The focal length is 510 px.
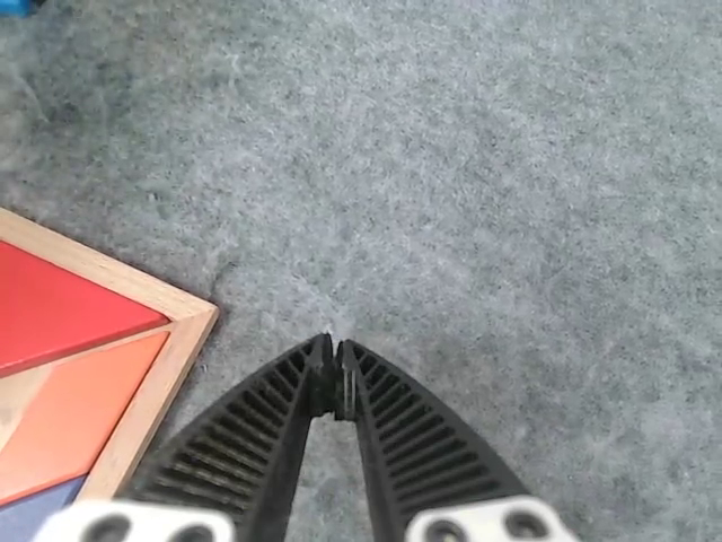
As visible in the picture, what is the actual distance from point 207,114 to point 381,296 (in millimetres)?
104

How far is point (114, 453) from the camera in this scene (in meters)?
0.16

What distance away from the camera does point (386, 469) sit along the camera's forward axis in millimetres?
89

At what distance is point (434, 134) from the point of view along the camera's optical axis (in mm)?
226

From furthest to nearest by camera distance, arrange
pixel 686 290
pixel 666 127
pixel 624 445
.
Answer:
pixel 666 127
pixel 686 290
pixel 624 445

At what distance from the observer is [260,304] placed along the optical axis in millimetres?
187

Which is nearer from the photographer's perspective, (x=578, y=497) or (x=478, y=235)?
(x=578, y=497)

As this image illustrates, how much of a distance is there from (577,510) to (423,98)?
7.00 inches

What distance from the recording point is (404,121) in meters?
0.23

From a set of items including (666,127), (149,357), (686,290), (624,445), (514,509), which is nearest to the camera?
(514,509)

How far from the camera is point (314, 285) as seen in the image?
19.3 cm

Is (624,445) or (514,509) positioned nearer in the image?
(514,509)

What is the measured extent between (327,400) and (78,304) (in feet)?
0.34

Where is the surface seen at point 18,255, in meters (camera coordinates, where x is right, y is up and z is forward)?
(-0.120, 0.005, 0.173)

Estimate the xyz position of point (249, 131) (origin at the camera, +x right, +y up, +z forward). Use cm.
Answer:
(-5.1, 5.8, 21.0)

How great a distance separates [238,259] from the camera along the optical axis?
191 mm

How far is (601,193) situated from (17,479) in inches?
9.66

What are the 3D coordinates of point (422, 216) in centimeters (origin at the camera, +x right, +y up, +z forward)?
(2.0, 2.3, 21.1)

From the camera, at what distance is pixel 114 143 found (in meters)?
0.20

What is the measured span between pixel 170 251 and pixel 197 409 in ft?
0.19

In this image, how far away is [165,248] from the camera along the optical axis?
0.19 meters

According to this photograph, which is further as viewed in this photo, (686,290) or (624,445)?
(686,290)

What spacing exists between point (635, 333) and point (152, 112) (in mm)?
216
